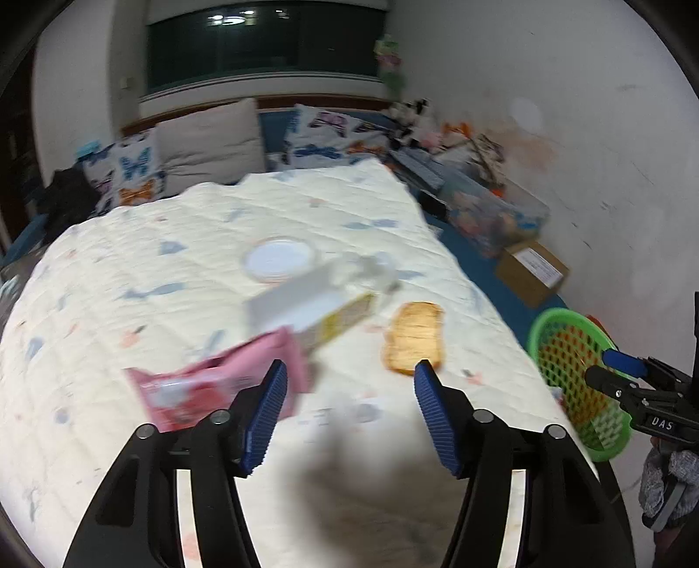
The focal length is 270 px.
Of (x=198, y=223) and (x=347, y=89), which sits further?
(x=347, y=89)

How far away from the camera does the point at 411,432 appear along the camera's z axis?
187 millimetres

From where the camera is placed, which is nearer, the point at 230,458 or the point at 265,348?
the point at 230,458

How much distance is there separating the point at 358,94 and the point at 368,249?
2.185 m

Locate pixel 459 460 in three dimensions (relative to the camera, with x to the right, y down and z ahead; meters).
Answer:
(0.031, 0.045, 0.060)

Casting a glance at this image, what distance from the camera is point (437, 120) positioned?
1.298m

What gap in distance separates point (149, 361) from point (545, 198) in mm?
1251

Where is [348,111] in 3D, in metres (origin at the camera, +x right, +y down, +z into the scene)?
(0.001, -1.157, 1.387)

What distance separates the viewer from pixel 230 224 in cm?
36.8

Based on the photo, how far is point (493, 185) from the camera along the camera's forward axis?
3.295ft

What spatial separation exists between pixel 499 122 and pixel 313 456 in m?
1.406

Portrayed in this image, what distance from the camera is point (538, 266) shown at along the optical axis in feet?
2.698

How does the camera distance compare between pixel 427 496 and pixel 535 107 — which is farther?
pixel 535 107

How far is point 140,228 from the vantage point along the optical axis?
13.87 inches

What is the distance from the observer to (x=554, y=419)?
190 mm

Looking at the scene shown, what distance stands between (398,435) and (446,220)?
104.5 centimetres

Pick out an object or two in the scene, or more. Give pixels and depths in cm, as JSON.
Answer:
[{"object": "round white lid", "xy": [280, 260], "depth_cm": 31.6}, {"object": "cream quilt", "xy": [131, 262], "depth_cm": 29.2}, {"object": "pink packet", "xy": [210, 385], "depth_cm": 14.1}]

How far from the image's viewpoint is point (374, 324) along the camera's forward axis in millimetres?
261
